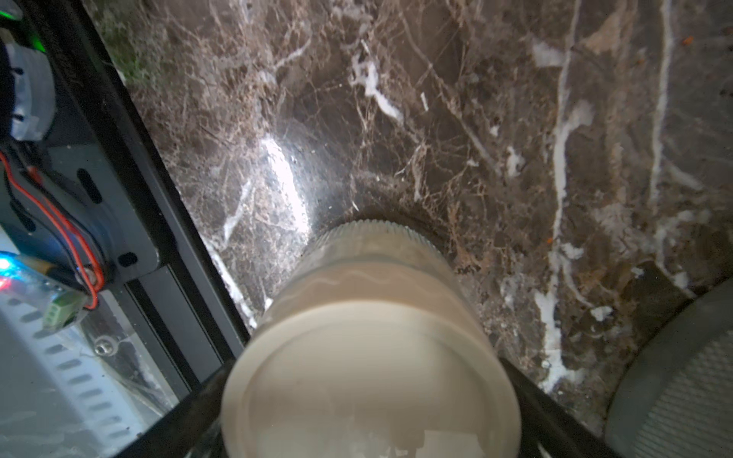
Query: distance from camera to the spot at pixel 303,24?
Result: Close to 10.9 cm.
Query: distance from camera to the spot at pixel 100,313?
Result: Close to 14.6 cm.
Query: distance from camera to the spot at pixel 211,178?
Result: Close to 12.7 cm.
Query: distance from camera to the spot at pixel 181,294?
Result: Close to 14.3 cm.
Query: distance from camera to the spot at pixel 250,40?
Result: Close to 11.1 cm.
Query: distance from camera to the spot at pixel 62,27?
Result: Close to 11.0 cm.
